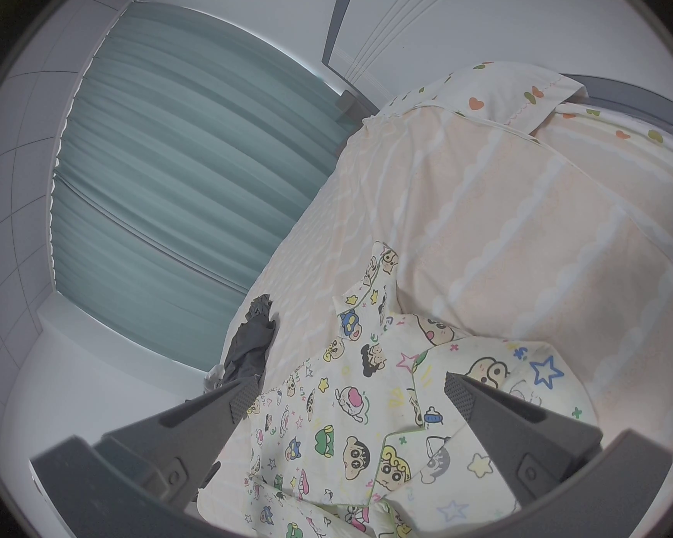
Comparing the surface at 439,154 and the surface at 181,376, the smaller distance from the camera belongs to the surface at 439,154.
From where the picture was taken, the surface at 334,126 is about 1.25 m away.
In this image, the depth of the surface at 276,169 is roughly 1.32 m.
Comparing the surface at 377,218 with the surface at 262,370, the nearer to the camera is the surface at 377,218.
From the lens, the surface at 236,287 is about 1.72 m away.
